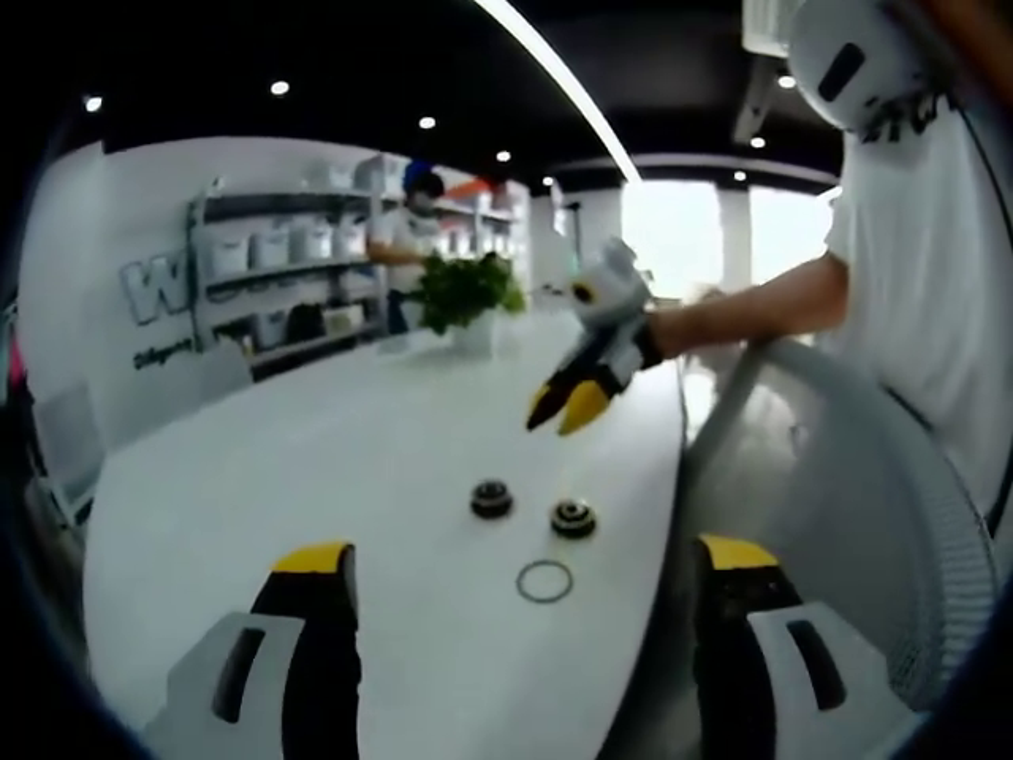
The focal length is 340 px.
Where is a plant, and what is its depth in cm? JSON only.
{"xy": [459, 288], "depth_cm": 90.1}
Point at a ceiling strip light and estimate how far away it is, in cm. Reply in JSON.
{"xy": [595, 117], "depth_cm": 234.8}
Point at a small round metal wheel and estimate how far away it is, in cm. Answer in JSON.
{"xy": [575, 521], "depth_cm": 28.4}
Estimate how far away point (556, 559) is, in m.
0.26
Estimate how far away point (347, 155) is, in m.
2.31
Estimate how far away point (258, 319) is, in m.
1.72
